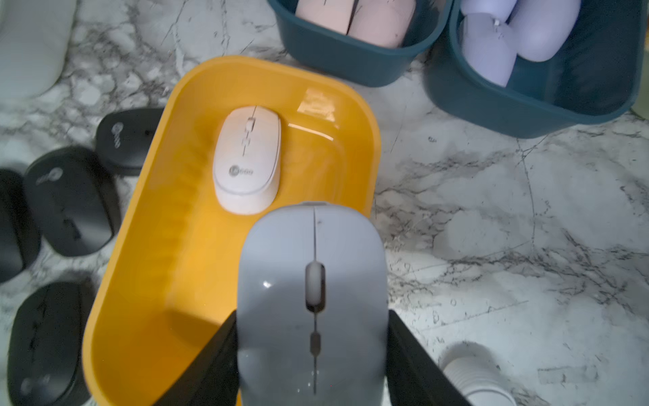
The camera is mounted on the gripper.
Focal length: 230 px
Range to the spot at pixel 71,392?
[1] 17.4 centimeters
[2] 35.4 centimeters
[1]

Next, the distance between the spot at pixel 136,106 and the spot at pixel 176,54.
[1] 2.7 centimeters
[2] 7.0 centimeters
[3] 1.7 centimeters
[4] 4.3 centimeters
[2]

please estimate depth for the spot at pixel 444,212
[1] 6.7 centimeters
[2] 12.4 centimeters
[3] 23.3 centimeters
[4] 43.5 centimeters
[3]

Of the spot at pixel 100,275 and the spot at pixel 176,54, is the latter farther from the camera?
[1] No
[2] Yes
[2]

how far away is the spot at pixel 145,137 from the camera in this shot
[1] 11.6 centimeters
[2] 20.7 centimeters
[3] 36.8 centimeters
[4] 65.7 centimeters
[2]

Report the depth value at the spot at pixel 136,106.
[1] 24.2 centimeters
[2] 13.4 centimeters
[1]

